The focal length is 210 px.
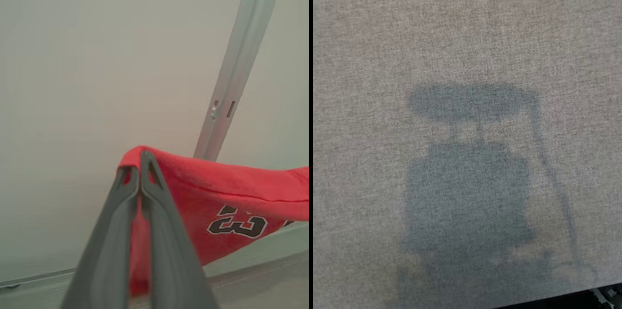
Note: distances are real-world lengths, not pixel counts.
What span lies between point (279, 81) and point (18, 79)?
1.539ft

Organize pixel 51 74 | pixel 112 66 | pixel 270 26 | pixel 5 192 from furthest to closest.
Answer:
pixel 270 26 → pixel 5 192 → pixel 112 66 → pixel 51 74

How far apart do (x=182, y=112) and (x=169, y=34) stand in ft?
0.424

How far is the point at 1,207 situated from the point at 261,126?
540mm

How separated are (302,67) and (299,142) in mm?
194

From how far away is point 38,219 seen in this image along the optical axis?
14.66 inches

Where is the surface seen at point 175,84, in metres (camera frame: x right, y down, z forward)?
(0.034, -0.116, 0.348)

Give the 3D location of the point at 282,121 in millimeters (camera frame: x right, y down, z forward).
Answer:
(287, -76, 495)

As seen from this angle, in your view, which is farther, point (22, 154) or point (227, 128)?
point (227, 128)

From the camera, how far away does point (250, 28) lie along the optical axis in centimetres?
35.3

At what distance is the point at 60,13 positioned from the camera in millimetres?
240

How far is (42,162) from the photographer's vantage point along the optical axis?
12.72 inches

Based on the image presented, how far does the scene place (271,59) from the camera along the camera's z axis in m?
0.404

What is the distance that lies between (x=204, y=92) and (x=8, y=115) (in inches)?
12.46

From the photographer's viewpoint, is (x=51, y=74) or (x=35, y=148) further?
(x=35, y=148)

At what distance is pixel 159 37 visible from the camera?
302mm

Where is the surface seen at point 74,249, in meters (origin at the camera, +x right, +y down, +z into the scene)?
(-0.179, 0.213, 0.453)

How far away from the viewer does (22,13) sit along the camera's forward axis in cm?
22.4

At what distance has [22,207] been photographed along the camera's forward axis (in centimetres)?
35.0

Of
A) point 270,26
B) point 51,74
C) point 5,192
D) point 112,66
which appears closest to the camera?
point 51,74

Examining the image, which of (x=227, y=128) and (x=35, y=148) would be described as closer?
(x=35, y=148)

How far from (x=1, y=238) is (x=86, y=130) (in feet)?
0.874

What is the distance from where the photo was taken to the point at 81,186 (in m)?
0.374
